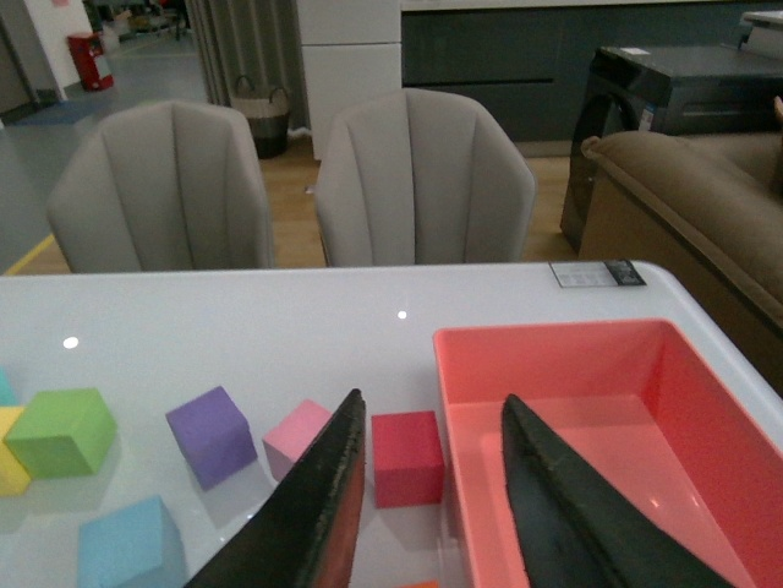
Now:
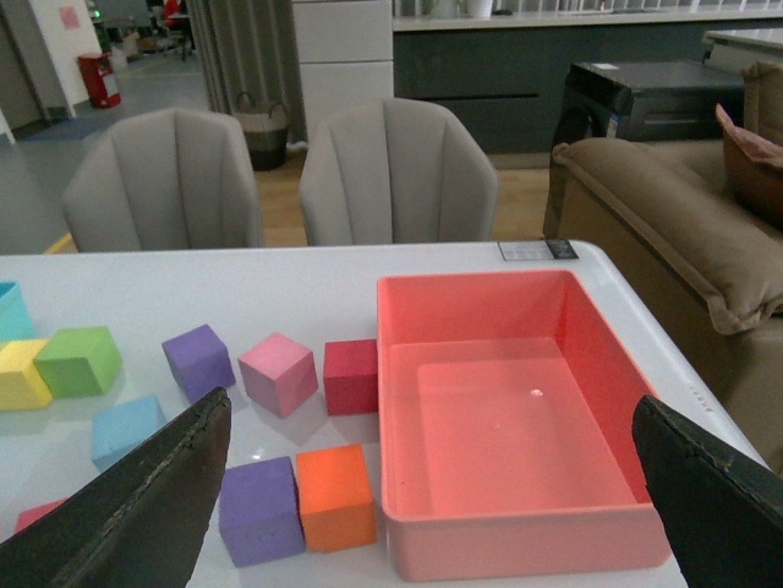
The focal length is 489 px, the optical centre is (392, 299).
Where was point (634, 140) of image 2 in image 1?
[671, 133]
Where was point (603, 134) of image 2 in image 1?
[636, 126]
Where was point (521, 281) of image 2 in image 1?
[609, 333]
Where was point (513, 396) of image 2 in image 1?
hidden
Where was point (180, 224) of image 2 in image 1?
[180, 232]
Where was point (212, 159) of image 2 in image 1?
[215, 160]
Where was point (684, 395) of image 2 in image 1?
out of view
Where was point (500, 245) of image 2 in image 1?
[553, 267]
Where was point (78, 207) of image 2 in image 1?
[65, 214]
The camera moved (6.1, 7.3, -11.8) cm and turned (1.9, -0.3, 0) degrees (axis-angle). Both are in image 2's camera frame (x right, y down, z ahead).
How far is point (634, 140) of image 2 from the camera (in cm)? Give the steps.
Same point in image 1: (671, 133)
Lens distortion: small
With the camera's turn undone = (671, 133) rotated by (-1.9, 0.3, 0) degrees = (671, 150)
Disparity in x = 671 - 634 = 37 px
Pixels from centre = 671 - 392 = 279 px
Depth = (focal length × move right - pixels from centre × move ahead) / disparity = (489 × 6.1 - 279 × (-11.8)) / 37 = (2982.9 - (-3292.2)) / 37 = 6275.1 / 37 = 169.6 cm
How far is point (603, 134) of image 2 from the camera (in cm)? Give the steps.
Same point in image 1: (636, 126)
Lens distortion: small
With the camera's turn undone = (636, 126) rotated by (-1.9, 0.3, 0) degrees = (636, 144)
Disparity in x = 636 - 603 = 33 px
Pixels from centre = 636 - 392 = 244 px
Depth = (focal length × move right - pixels from centre × move ahead) / disparity = (489 × 6.1 - 244 × (-11.8)) / 33 = (2982.9 - (-2879.2)) / 33 = 5862.1 / 33 = 177.6 cm
